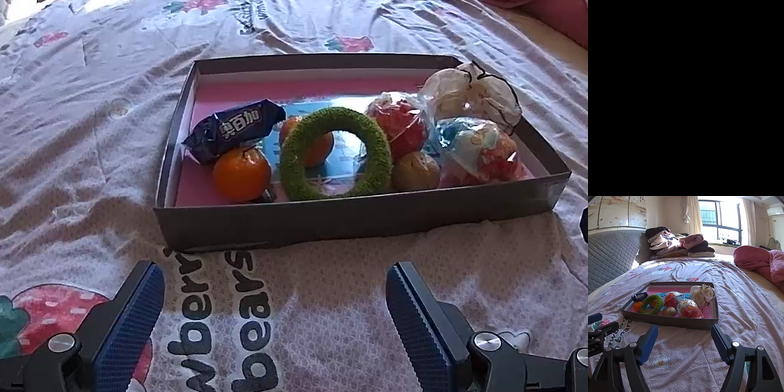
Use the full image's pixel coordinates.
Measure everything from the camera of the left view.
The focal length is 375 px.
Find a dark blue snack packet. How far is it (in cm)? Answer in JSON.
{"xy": [237, 130], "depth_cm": 25.1}
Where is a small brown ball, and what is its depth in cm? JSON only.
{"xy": [416, 172], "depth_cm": 23.9}
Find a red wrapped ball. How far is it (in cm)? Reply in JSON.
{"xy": [400, 126], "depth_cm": 25.2}
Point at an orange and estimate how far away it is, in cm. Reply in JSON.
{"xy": [241, 175], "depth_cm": 24.0}
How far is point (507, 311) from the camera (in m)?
0.18
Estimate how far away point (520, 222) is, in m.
0.23
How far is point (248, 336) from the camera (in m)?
0.17
